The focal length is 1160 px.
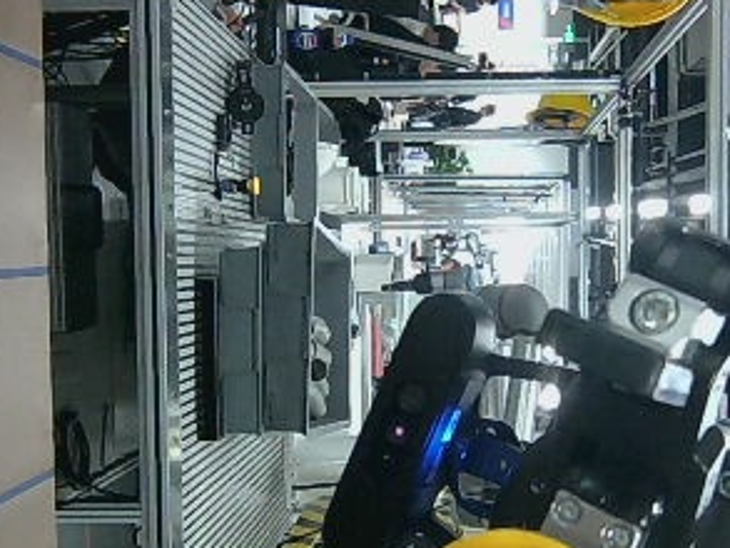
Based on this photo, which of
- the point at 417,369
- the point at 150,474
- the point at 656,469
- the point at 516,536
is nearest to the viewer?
the point at 516,536

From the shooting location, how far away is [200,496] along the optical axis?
2139 millimetres

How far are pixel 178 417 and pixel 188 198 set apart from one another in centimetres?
39.5

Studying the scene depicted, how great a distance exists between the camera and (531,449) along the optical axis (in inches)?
10.46

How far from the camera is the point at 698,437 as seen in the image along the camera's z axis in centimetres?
23.1

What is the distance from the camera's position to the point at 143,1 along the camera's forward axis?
6.676ft

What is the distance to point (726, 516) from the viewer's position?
0.925 feet

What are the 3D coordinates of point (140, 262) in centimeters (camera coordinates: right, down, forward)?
(-38.0, -1.8, 199.3)

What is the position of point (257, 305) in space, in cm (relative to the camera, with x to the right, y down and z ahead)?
(-20.5, 6.1, 223.6)

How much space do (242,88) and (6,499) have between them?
1430mm

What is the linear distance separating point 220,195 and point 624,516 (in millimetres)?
2160

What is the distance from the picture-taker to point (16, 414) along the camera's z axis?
50.44 inches

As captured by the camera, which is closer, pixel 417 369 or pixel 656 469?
pixel 656 469

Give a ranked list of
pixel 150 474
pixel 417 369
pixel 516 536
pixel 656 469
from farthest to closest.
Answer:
pixel 150 474 > pixel 417 369 > pixel 656 469 > pixel 516 536

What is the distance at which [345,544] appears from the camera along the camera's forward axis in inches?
13.42

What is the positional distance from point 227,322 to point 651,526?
2013 millimetres

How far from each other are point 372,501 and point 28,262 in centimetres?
106.9

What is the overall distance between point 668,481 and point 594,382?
26 millimetres

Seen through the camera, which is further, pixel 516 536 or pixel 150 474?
pixel 150 474

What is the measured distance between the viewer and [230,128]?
8.103ft

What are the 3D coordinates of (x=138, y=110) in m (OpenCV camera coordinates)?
(-0.386, -0.278, 2.021)

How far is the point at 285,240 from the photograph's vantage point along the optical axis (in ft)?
7.379

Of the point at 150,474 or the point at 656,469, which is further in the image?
the point at 150,474
